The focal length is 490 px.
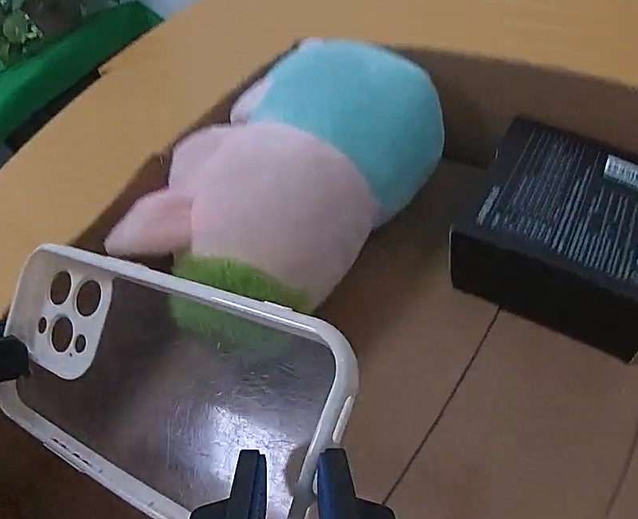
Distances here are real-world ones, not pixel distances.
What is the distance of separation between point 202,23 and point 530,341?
690 millimetres

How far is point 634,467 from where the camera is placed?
0.537ft

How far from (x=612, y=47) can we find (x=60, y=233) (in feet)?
1.824

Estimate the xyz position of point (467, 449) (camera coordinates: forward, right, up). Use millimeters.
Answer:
(192, 64, -79)

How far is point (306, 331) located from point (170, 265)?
0.304ft

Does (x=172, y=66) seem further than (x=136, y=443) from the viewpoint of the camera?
Yes

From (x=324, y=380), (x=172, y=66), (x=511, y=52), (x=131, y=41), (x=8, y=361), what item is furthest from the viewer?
(x=131, y=41)

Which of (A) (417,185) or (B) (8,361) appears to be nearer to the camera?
(B) (8,361)

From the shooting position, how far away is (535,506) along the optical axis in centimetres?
16.7

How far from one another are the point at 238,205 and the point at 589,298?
0.496 ft

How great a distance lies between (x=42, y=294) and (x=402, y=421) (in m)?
0.166

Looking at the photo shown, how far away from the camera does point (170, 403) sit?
14.8cm

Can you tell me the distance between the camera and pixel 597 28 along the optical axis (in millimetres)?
424

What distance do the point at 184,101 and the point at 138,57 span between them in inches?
10.60

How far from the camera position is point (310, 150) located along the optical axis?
0.205m

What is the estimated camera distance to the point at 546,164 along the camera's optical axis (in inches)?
8.89

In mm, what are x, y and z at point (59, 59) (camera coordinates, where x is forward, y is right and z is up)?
(971, -589, 493)

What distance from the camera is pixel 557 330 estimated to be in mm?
211

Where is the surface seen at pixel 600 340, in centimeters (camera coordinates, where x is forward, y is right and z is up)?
(19.5, 12.9, -3.2)

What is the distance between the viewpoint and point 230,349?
0.146 metres

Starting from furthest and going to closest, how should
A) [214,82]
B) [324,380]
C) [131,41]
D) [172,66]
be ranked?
[131,41]
[172,66]
[214,82]
[324,380]

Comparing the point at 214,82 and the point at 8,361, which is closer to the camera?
the point at 8,361

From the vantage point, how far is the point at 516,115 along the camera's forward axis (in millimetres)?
251
